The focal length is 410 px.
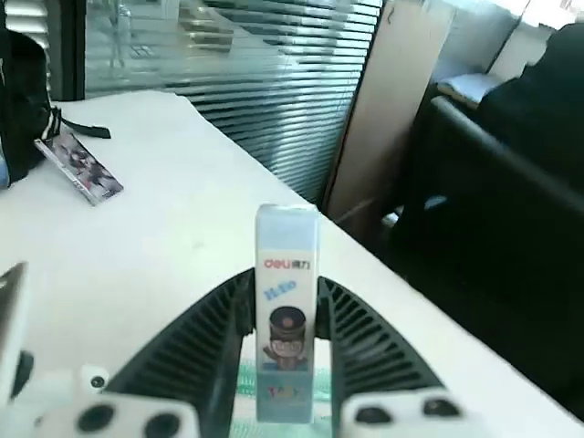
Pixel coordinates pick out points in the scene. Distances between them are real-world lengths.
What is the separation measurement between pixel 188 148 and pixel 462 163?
1.447 feet

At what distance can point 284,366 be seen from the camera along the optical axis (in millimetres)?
130

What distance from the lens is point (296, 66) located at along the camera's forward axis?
1.067 m

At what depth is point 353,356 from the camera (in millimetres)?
95

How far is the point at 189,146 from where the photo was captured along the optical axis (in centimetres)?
66.3

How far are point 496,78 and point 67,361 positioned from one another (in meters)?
2.484

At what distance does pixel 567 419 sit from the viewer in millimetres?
459

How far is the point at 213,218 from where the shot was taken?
54.4 centimetres

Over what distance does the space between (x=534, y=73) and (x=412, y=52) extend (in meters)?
0.716

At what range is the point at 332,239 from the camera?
23.12 inches

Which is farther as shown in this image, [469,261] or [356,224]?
[356,224]

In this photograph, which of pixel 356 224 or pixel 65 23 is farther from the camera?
pixel 356 224

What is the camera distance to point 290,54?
102.8cm

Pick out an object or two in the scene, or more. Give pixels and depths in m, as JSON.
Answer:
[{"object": "dark chair", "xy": [511, 227], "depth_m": 0.656}, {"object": "white rectangular eraser", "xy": [287, 246], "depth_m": 0.121}, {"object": "black bag", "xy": [22, 101], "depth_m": 0.442}, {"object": "printed card", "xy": [80, 169], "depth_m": 0.510}]

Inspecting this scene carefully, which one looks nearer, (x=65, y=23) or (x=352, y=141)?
(x=65, y=23)

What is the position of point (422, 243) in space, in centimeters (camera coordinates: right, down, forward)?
(24.4, 4.9, 83.5)

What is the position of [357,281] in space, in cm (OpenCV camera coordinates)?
(7.2, 8.1, 53.4)

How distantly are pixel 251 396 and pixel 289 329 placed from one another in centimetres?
27.4
